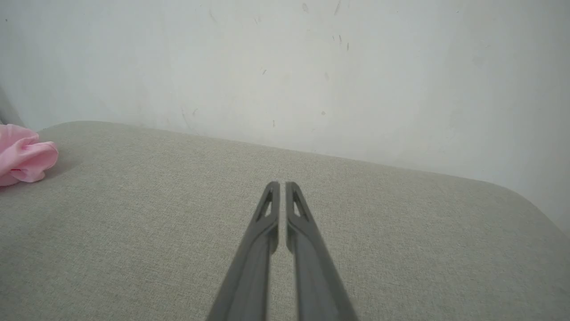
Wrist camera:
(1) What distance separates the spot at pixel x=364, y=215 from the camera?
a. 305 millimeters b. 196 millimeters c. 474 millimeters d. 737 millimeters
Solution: a
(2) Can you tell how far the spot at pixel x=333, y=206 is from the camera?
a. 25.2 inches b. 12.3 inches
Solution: b
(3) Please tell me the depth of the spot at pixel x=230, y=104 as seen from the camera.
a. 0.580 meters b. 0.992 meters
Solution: a
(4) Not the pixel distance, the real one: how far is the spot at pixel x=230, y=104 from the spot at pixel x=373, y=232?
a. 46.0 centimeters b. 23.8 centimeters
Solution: a
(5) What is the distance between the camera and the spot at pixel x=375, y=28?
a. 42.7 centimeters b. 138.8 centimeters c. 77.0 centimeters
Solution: a
